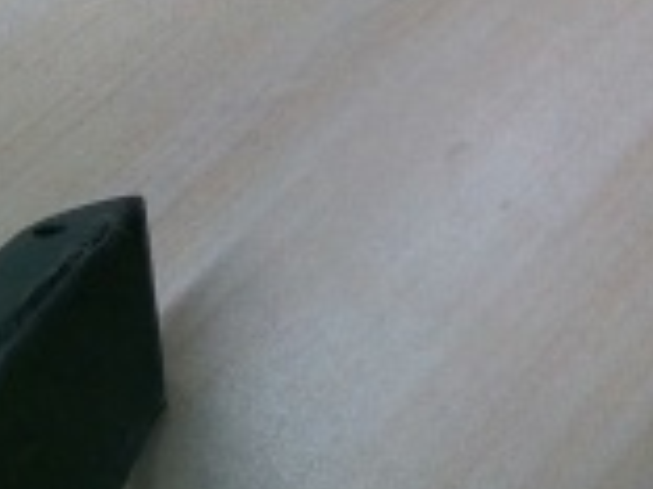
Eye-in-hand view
Input: How far away does the surface at x=441, y=298 sit from the point where this was shot? Measure in cm. Leave out the unit.
Output: 11.6
Input: How far away does the surface at x=316, y=440 sit from the point where this was shot? Measure in cm. Leave out the unit.
Output: 11.1
Input: How far away does the surface at x=244, y=2 sit from the point where this was shot? Measure in cm. Leave out the unit.
Output: 13.6
Input: How far away does the surface at x=625, y=215 sit from the point where this was shot? Measure in cm. Leave out the unit.
Output: 11.8
Input: How far away does the surface at x=48, y=307 sit from the point where this was shot? Measure in cm. Leave out the unit.
Output: 7.6
Input: How far away does the surface at x=433, y=89 sit from the point where this was shot? Measure in cm. Leave out the unit.
Output: 12.8
